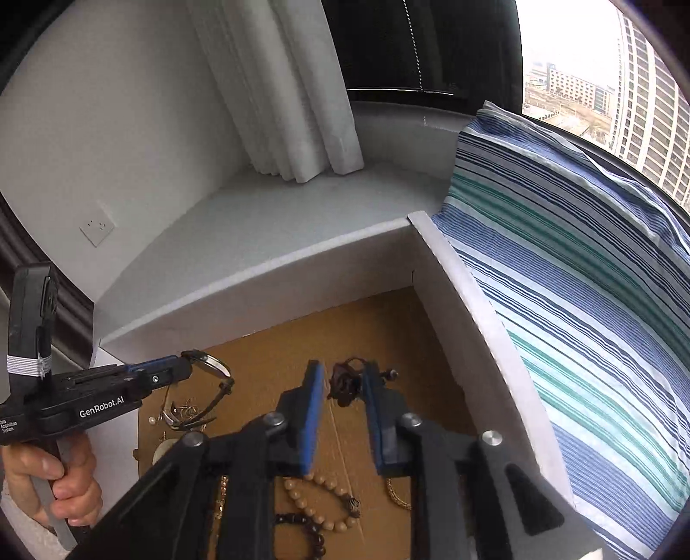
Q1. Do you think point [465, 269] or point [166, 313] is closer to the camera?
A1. point [465, 269]

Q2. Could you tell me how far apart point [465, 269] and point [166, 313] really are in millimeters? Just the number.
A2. 306

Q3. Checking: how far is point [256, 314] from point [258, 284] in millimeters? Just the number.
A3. 54

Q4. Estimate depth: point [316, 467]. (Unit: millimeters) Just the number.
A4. 216

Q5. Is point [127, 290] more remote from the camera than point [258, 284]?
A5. Yes.

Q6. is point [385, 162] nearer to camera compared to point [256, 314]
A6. No.

